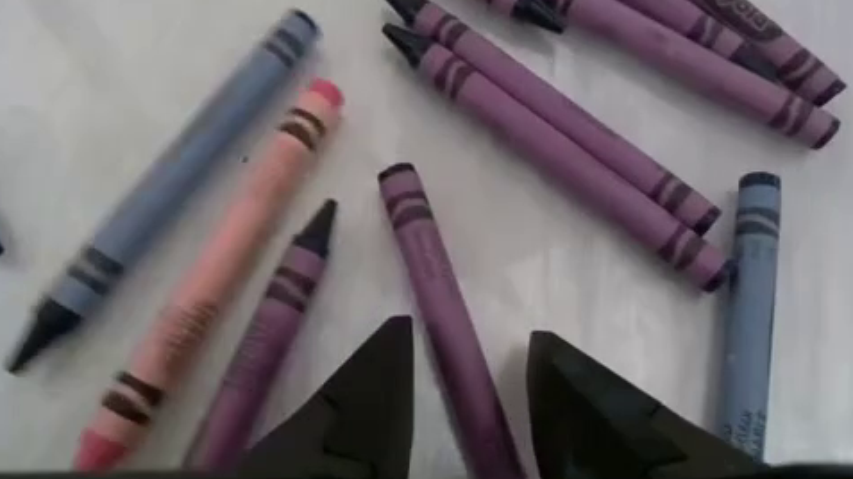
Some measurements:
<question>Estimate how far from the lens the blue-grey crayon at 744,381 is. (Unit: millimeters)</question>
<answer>Close to 110 millimeters.</answer>
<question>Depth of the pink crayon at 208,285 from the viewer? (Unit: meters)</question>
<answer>The depth is 0.109 meters.</answer>
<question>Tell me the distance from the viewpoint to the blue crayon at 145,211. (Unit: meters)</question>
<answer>Roughly 0.112 meters from the viewpoint.</answer>
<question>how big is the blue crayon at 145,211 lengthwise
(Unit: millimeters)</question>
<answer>93 millimeters.</answer>
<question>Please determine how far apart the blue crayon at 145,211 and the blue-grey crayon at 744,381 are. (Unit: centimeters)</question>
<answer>Best guess: 12.0 centimeters.</answer>
